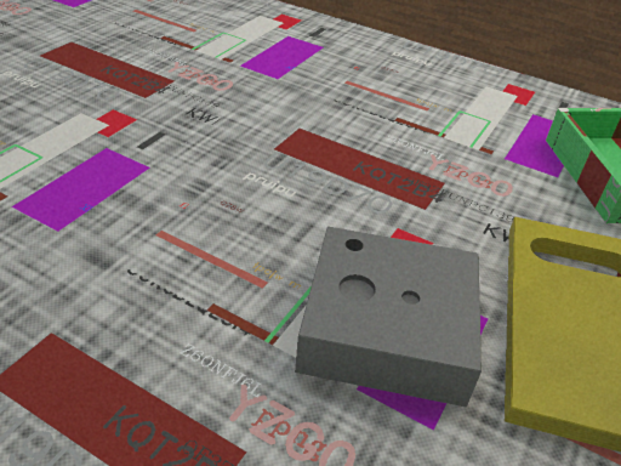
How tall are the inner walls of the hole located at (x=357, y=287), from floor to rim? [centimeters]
Approx. 0.4 centimeters
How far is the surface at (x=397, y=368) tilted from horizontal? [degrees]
Approx. 90 deg
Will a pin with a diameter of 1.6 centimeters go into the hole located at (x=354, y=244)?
No
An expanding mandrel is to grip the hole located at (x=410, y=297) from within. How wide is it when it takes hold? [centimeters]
Approx. 0.9 centimeters
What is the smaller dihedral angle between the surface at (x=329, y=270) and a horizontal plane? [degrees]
Approx. 0 deg
